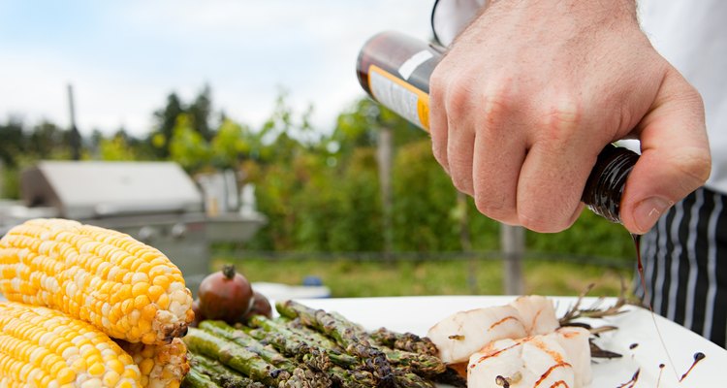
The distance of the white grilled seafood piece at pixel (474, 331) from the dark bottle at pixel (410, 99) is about 17 centimetres.
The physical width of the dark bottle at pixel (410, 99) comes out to 6 centimetres.
